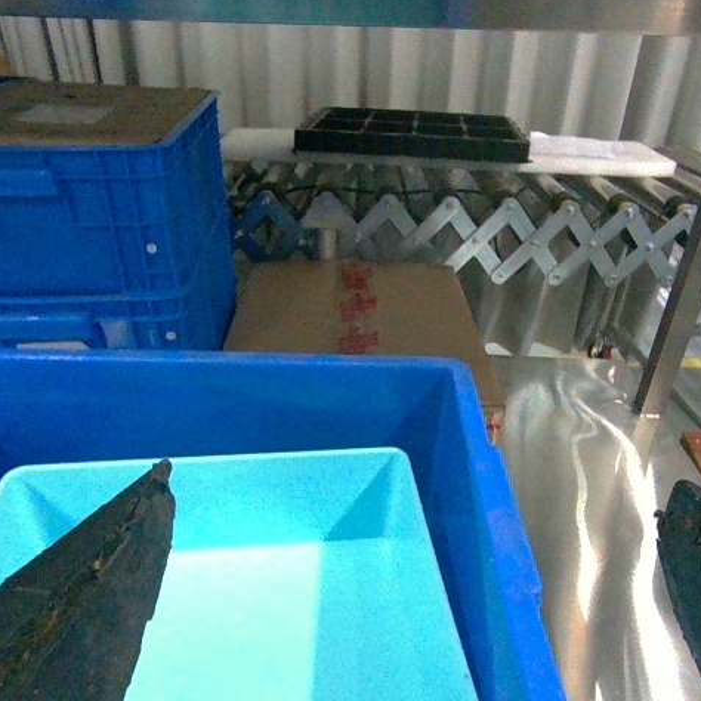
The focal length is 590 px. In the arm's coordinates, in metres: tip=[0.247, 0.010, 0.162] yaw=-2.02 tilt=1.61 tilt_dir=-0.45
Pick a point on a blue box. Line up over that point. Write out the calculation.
Blue box: at (266, 581)
Going straight down, the gripper lands: below the image
Error right in the image ~ -0.088 m
Error up in the image ~ 0.270 m
Image right, in the arm's axes = (cos(yaw), sin(yaw)) = (cos(-2.02), sin(-2.02)) = (-0.434, -0.901)
Image up, in the arm's axes = (-sin(yaw), cos(yaw)) = (0.901, -0.434)
Move = error right * image right + error up * image up = -0.088 * (-0.434, -0.901) + 0.270 * (0.901, -0.434) = (0.281, -0.038) m
Goal = tip + move = (0.247, 0.010) + (0.281, -0.038) = (0.528, -0.028) m
Length of the move = sqrt(0.281**2 + (-0.038)**2) = 0.284 m
Lined up before the move (within 0.02 m)? 0.284 >= 0.02, so no
